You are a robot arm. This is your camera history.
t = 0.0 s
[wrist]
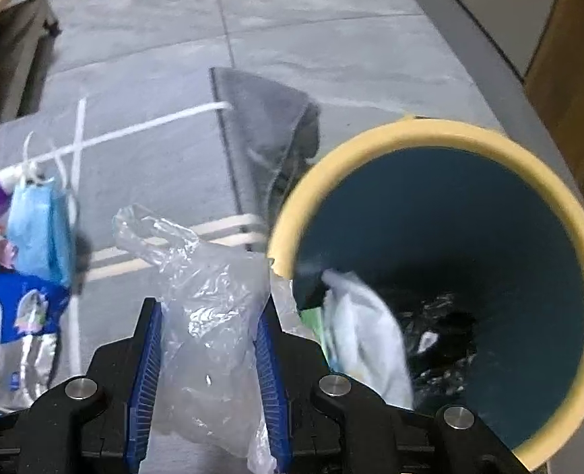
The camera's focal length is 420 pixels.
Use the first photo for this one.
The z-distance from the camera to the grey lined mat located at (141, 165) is 0.323 m.
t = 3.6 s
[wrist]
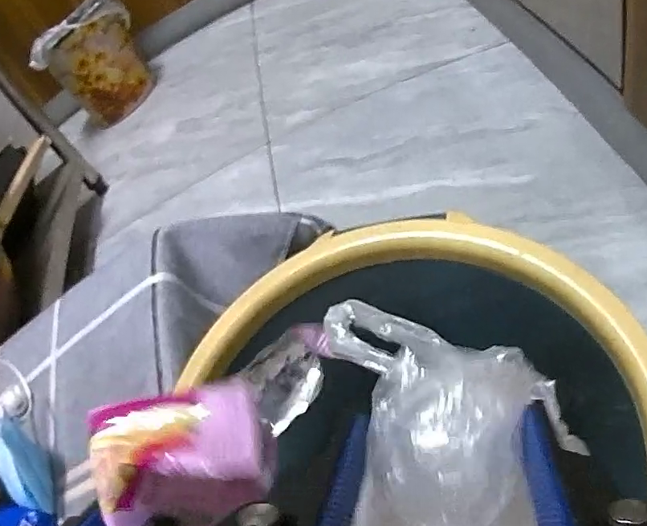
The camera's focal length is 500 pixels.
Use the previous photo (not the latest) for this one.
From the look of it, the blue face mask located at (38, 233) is 0.250 m from the camera.
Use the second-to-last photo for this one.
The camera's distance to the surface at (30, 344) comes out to 0.232 m.
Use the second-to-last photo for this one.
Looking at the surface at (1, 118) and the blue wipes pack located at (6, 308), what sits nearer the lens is the blue wipes pack located at (6, 308).
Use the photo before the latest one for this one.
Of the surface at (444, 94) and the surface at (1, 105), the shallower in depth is the surface at (1, 105).
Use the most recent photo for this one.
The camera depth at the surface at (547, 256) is 0.212 m.
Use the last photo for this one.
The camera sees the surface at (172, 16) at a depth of 1.279 m.
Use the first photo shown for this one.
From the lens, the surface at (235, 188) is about 0.311 m away.
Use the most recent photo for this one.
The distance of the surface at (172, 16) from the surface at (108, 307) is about 1.198 m.
